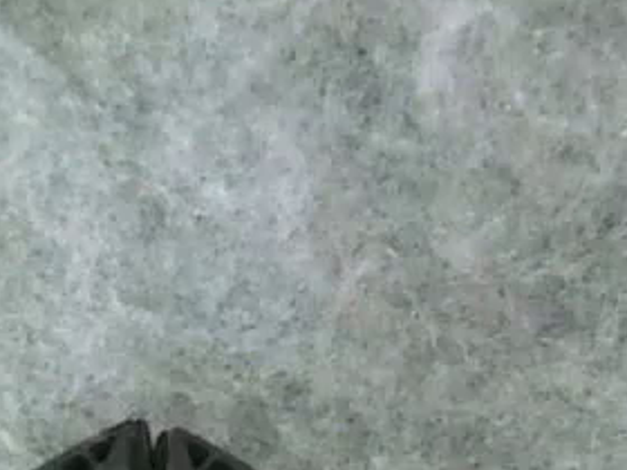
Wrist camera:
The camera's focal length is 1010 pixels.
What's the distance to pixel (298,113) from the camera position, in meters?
around 0.137 meters

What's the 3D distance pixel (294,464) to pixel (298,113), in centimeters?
around 4.7 centimeters

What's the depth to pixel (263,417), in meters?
around 0.132 meters

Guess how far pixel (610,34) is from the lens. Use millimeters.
around 151 millimeters

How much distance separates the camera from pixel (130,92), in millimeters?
around 131 millimeters

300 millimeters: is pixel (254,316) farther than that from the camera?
no

